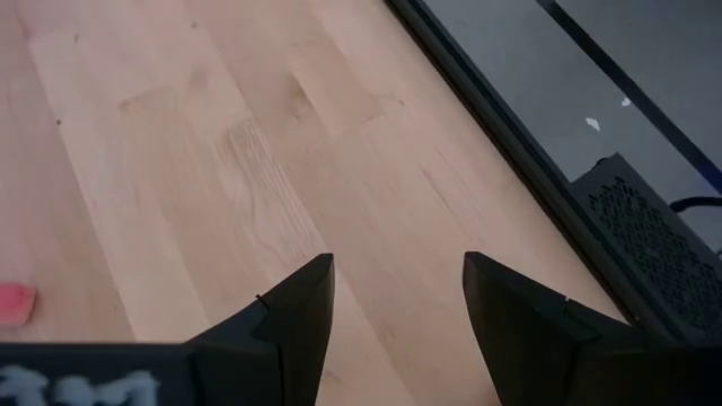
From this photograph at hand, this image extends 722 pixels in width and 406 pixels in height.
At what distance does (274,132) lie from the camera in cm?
29.6

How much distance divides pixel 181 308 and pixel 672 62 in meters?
1.88

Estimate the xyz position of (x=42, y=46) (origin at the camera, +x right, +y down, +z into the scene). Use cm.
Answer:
(-28.0, -13.8, 31.6)

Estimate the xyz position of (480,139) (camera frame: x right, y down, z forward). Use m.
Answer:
(0.096, -0.054, 0.300)

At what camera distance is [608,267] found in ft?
0.83

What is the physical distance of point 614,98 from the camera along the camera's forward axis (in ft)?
4.40

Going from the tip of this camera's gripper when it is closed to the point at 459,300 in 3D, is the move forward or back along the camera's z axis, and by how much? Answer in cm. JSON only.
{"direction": "forward", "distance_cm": 14.8}

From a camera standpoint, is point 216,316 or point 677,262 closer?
point 216,316

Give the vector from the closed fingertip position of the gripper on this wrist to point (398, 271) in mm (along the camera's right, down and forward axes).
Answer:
(15, 29, 154)

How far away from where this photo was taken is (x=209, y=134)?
294mm

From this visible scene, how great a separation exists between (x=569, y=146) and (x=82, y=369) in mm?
1456

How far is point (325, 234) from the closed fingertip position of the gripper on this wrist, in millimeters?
165

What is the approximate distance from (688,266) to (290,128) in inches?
24.74

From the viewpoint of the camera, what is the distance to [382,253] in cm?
26.7

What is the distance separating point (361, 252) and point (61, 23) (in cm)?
34.0

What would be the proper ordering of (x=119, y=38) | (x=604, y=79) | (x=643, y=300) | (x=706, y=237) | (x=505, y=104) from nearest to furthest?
(x=643, y=300) < (x=505, y=104) < (x=119, y=38) < (x=706, y=237) < (x=604, y=79)

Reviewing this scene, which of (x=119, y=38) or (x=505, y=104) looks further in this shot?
(x=119, y=38)

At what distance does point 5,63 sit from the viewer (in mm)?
309

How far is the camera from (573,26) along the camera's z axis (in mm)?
1452

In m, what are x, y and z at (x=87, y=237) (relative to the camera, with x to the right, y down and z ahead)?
(-0.200, 0.023, 0.262)

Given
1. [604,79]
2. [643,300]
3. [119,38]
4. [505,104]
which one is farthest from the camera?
[604,79]

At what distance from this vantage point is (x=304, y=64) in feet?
1.05

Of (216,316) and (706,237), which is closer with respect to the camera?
(216,316)

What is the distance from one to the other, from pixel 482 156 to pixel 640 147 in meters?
1.33

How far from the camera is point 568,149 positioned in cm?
126.2

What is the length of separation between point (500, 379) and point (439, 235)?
191 mm

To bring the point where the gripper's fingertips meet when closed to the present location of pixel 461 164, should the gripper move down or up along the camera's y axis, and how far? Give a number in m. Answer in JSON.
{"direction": "up", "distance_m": 0.051}
